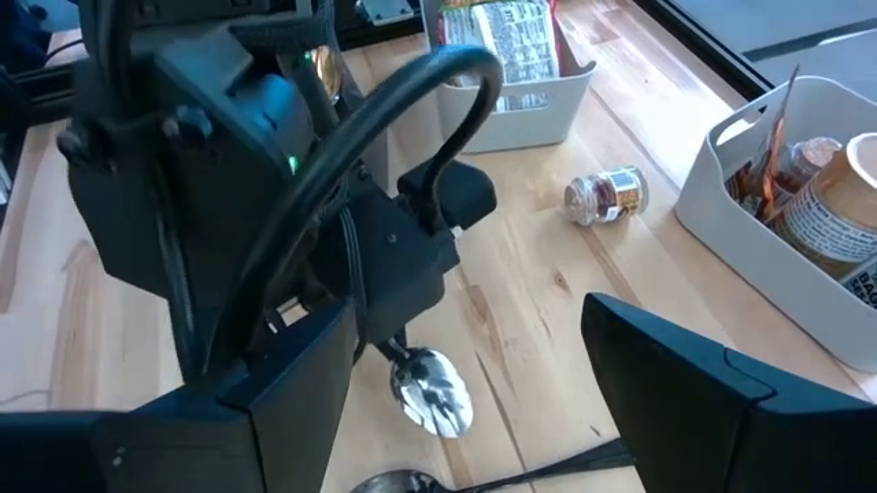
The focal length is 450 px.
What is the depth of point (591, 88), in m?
0.473
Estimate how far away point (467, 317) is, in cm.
33.6
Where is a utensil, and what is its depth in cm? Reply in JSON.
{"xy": [428, 385], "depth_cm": 27.2}
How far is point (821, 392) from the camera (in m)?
0.064
